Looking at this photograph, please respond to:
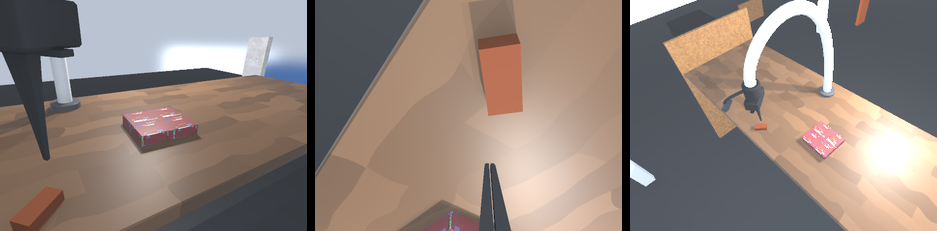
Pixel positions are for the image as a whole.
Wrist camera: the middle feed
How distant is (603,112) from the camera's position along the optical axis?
23.0cm

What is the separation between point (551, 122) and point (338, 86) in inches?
44.04

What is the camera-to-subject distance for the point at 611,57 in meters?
0.20

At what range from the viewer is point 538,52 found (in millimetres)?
192

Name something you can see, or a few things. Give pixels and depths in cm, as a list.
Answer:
- block (502, 73): 18.5 cm

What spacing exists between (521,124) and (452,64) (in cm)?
8.8

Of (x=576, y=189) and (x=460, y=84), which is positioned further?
(x=576, y=189)

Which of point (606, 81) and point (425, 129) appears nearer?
point (606, 81)

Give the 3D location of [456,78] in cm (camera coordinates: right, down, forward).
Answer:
(-0.9, -2.9, 20.7)

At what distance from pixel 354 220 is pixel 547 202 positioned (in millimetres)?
254

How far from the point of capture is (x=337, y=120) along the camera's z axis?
1270 millimetres

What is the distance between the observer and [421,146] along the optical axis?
10.12 inches

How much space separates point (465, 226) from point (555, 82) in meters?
0.22

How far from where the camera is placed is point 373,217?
344mm

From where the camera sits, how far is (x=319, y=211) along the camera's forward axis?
1.092ft

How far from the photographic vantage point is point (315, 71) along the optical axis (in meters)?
1.09

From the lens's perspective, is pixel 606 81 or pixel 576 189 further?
pixel 576 189

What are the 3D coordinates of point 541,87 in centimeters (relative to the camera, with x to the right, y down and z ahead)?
(6.0, -2.3, 21.3)
